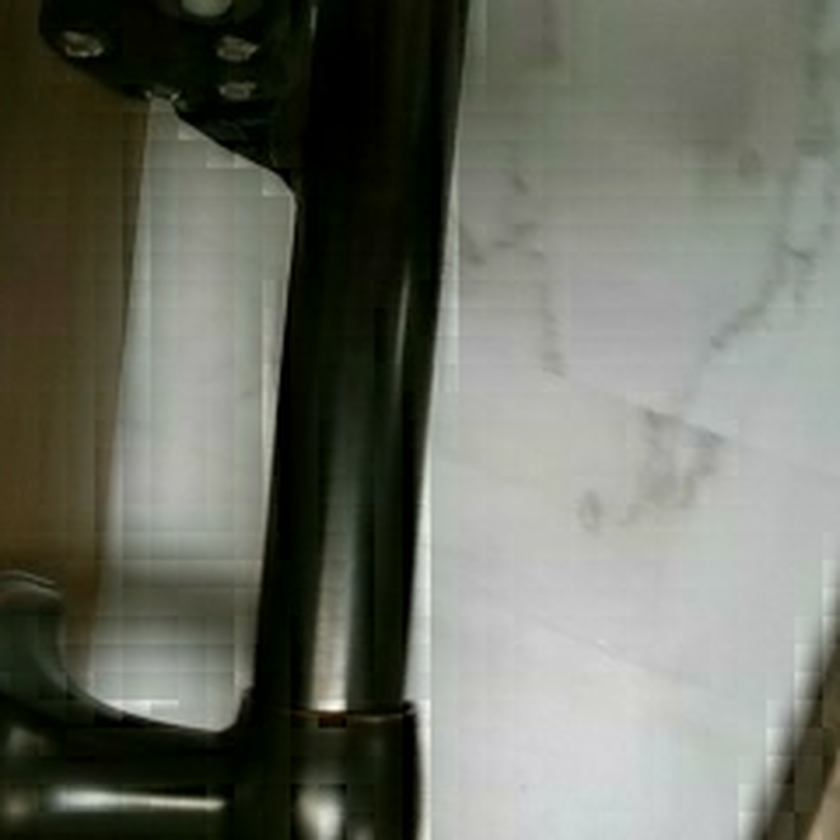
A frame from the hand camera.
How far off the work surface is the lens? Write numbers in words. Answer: Twenty-two centimetres
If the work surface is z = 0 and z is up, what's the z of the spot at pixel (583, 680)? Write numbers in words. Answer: Zero centimetres
